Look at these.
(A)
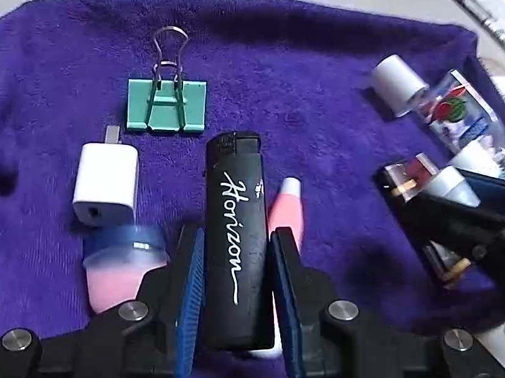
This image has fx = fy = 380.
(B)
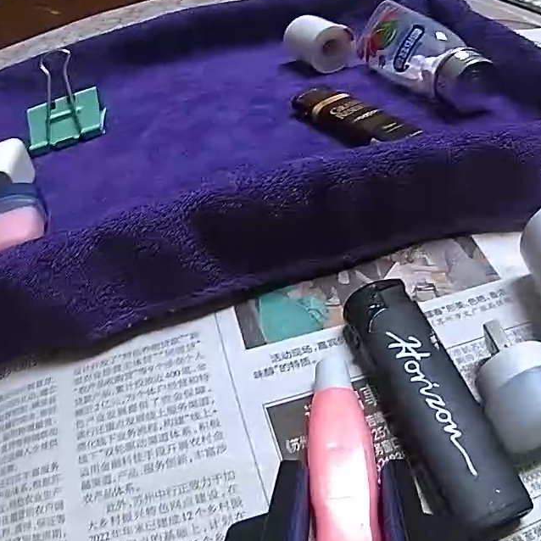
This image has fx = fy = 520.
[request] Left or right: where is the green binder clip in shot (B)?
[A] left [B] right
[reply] A
